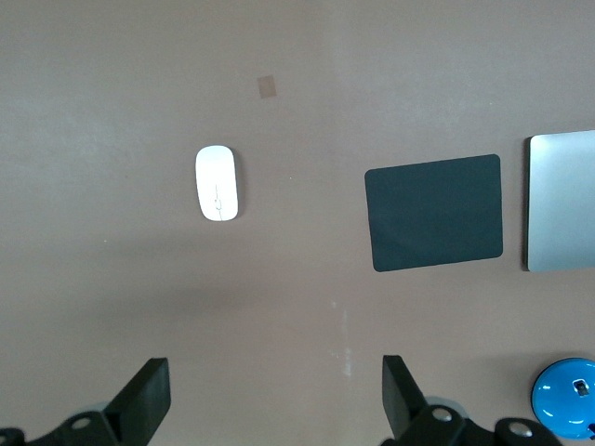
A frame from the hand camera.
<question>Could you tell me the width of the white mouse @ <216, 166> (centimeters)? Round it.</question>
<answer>About 6 cm.</answer>
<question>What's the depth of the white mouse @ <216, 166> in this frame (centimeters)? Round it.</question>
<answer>About 54 cm.</answer>
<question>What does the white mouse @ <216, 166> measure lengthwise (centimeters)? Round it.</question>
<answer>About 11 cm.</answer>
